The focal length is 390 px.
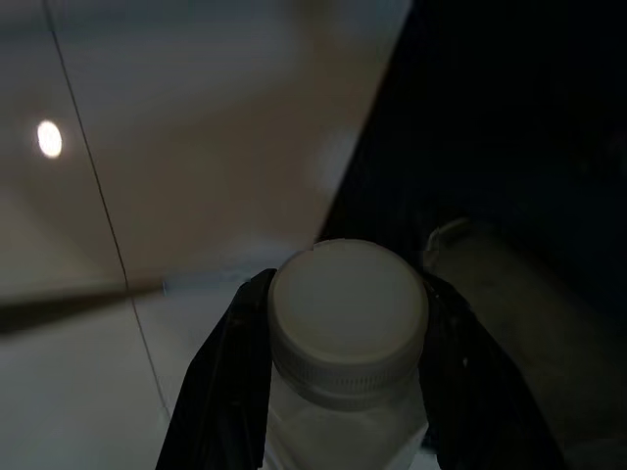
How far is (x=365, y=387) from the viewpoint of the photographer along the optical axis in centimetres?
8.2

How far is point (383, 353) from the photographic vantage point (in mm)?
78

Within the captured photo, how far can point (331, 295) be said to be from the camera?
8.7 centimetres

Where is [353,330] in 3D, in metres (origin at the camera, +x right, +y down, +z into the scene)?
(0.008, 0.019, 0.081)

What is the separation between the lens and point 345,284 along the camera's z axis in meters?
0.090

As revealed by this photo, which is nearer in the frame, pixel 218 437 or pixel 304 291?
pixel 218 437

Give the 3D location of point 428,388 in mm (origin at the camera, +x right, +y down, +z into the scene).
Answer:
(24, 33, 85)

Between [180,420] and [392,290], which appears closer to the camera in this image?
[180,420]

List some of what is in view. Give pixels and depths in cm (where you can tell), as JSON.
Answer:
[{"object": "white screw cap", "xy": [347, 318], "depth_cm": 8.3}, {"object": "clear plastic bottle", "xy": [343, 431]}]

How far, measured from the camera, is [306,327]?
82 mm

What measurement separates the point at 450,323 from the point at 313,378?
3.0cm

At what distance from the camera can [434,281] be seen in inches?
3.62

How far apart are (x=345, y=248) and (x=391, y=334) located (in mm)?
26

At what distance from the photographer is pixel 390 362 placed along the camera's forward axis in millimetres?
79

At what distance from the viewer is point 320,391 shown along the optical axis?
0.272ft

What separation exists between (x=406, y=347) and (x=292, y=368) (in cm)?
2.4

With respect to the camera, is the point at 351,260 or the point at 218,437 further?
the point at 351,260
